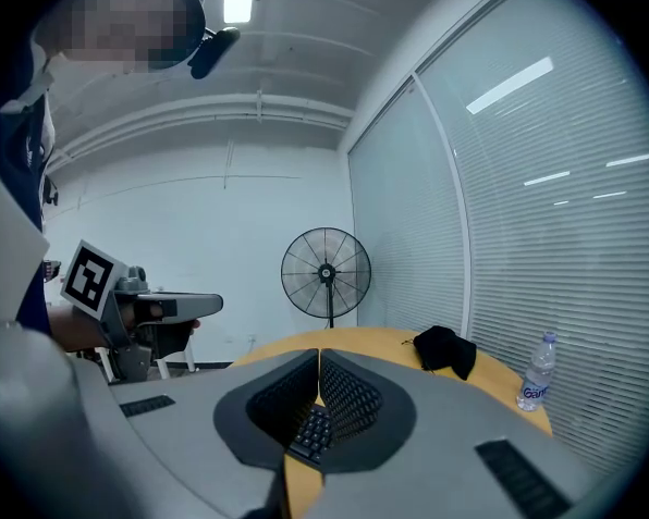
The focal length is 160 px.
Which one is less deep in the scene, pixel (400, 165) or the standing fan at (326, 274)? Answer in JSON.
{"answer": "pixel (400, 165)"}
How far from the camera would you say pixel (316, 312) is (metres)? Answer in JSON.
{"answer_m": 1.339}
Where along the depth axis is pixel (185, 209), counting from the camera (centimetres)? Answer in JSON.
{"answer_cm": 131.9}
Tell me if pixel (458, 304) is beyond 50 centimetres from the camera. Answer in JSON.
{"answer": true}
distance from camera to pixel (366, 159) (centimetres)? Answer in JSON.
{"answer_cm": 132.1}
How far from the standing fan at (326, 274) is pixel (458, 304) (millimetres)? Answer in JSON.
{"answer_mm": 950}
